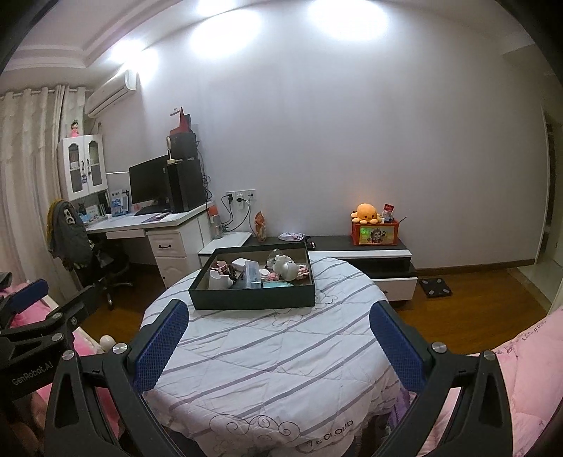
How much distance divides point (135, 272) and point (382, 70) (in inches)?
124.66

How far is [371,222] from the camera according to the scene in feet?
4.448

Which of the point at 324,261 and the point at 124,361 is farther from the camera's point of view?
the point at 324,261

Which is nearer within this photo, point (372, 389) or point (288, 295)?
point (372, 389)

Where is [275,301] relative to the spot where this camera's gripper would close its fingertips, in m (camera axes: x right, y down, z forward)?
(-0.006, 0.092, 0.319)

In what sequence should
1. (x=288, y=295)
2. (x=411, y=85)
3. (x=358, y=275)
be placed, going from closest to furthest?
(x=288, y=295) → (x=358, y=275) → (x=411, y=85)

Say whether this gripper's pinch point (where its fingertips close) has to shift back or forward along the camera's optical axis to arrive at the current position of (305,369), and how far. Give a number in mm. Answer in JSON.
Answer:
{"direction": "forward", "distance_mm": 166}

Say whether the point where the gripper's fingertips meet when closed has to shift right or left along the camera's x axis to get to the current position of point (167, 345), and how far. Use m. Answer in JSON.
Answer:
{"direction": "left", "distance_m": 0.053}

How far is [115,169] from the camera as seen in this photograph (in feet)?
6.037

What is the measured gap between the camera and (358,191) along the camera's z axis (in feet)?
4.982

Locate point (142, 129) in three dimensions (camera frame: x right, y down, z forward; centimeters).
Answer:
(-132.4, -109.5, 162.1)

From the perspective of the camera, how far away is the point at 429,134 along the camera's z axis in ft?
4.031

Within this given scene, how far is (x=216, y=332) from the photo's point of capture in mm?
394

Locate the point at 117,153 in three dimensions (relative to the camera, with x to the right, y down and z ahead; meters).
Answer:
(-1.762, -0.960, 1.762)

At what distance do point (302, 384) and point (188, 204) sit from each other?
147.6 cm

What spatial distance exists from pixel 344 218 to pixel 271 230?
1.946 feet

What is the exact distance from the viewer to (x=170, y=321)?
0.090 m

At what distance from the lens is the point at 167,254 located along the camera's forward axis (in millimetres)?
1375

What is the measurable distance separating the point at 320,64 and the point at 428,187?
1.267 metres

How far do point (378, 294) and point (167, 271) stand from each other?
4.692ft

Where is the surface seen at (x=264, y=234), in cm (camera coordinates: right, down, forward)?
(-10.2, -5.0, 168.2)

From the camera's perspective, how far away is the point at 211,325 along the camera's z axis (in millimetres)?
412

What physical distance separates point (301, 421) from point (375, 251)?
128.7 cm

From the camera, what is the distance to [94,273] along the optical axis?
1.442 m

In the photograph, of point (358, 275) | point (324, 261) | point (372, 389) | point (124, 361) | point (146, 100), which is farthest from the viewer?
point (146, 100)

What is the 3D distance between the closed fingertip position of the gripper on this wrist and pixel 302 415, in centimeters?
22.2

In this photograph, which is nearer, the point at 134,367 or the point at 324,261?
the point at 134,367
